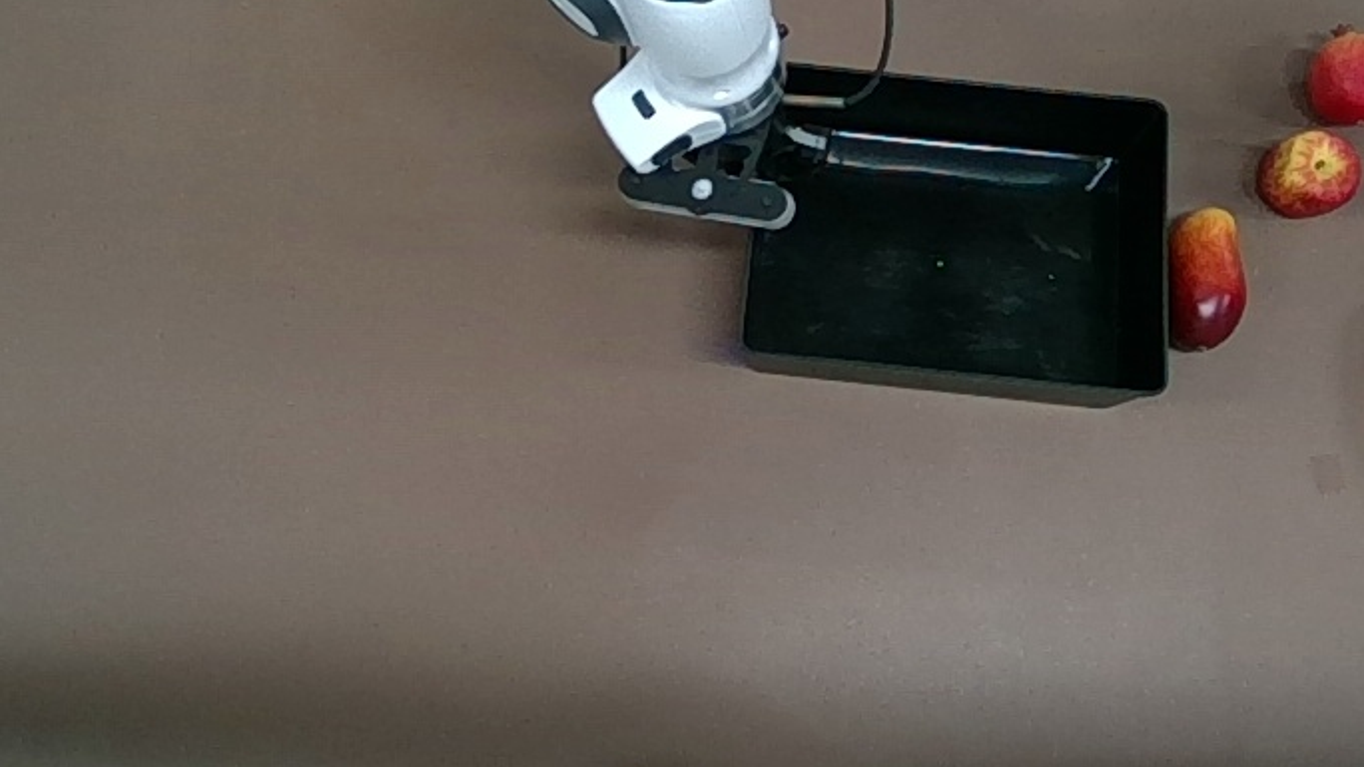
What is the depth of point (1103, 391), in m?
1.07
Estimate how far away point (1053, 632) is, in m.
1.01
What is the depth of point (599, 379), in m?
1.07
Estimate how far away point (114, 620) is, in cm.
100.8
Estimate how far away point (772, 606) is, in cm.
101.2
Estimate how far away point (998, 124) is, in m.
1.11
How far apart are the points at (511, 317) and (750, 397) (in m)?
0.21
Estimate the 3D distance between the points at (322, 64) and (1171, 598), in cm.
84.3
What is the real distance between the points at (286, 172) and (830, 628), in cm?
59.6
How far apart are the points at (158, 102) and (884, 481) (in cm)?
70.8
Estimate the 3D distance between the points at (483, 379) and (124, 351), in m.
0.30
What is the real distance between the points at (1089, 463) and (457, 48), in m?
0.65
